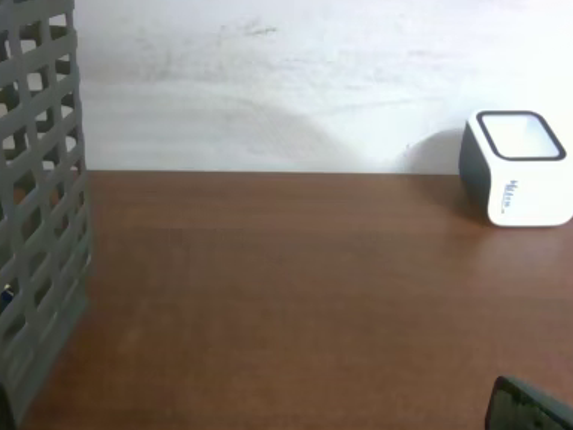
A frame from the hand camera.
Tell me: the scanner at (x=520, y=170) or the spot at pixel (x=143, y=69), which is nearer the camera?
The scanner at (x=520, y=170).
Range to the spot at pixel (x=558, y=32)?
56.1 cm.
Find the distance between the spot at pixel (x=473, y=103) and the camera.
59.8 cm.
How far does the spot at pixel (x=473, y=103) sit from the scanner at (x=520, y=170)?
14.2 cm.
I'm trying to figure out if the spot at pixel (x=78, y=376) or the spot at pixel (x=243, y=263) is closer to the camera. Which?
The spot at pixel (x=78, y=376).
